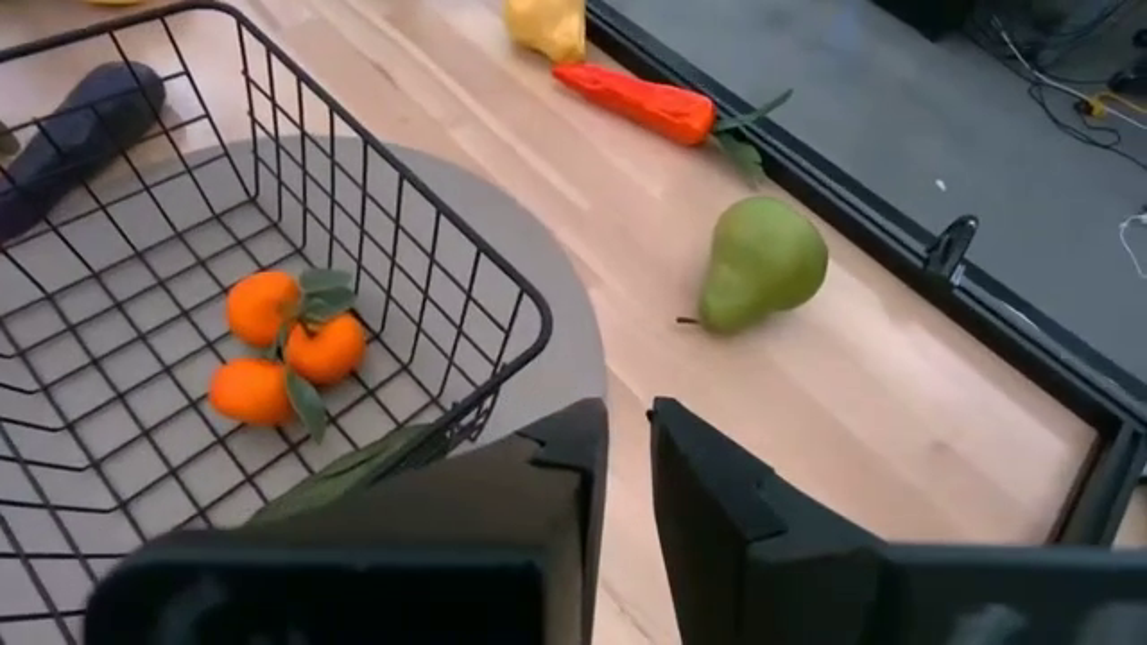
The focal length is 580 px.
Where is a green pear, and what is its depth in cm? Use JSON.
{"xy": [766, 269], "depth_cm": 38.5}
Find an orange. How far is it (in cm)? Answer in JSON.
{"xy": [325, 350], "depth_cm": 32.9}
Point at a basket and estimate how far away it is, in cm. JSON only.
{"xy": [212, 206], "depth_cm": 40.2}
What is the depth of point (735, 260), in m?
0.392
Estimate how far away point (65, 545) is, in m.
0.281
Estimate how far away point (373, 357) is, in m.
0.367
